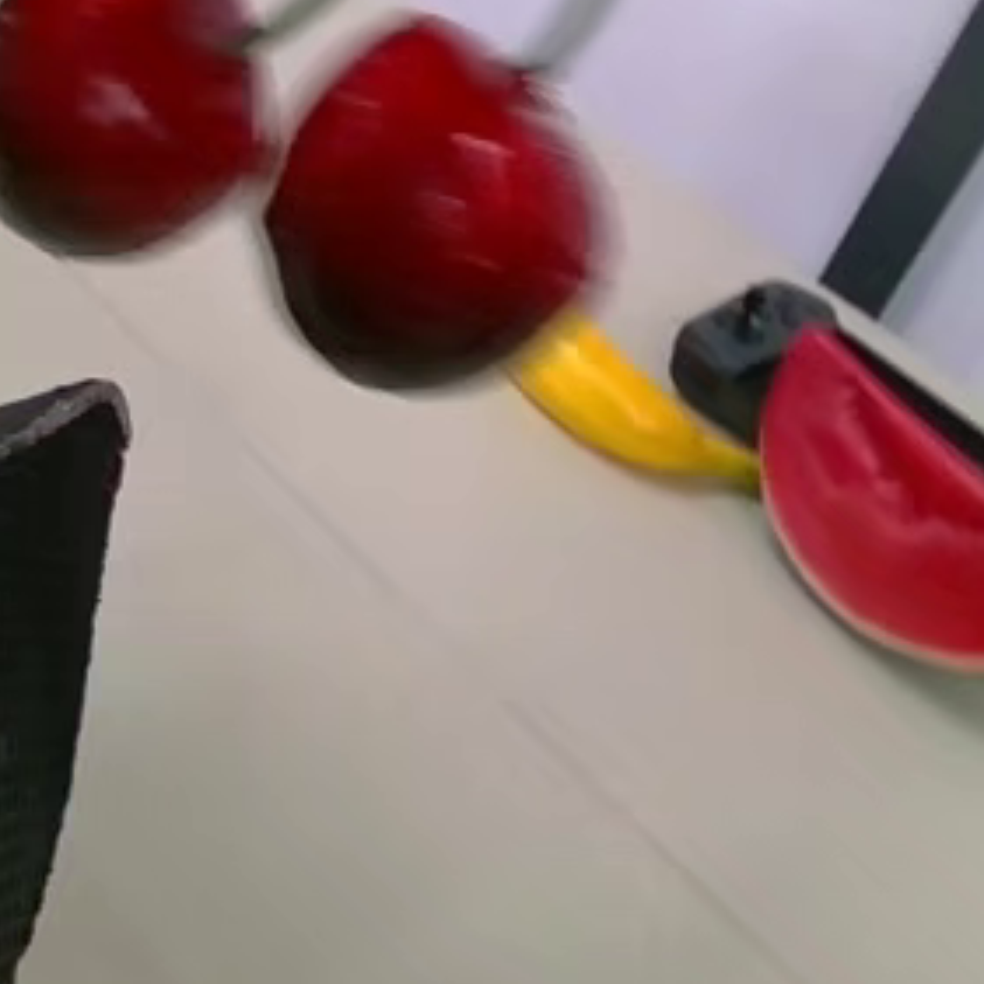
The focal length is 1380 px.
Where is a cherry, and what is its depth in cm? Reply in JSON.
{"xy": [432, 222], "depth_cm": 9.6}
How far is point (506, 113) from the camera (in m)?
0.10
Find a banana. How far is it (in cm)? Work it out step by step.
Pixel: (593, 376)
Edge pixels: (609, 457), (665, 389)
Size in the image = sqrt((665 - 609)^2 + (457 - 389)^2) = 88 px
True size: about 3.2 cm
Depth = focal length * true size / size in the image = 1380 * 3.2 / 88 = 50.2 cm
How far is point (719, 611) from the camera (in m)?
0.44
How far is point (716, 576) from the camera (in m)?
0.45
